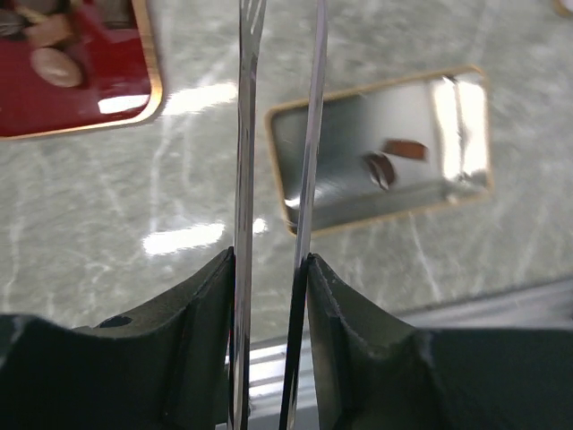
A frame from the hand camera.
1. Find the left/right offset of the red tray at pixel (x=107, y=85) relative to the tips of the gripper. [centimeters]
left 15.9 cm
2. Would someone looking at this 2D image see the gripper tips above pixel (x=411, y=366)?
yes
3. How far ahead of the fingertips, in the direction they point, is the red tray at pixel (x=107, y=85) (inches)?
8.3 in
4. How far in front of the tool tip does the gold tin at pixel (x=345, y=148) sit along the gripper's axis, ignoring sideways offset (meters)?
0.192 m
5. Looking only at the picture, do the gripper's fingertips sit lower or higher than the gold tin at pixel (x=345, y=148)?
lower
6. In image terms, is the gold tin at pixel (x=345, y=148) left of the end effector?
no
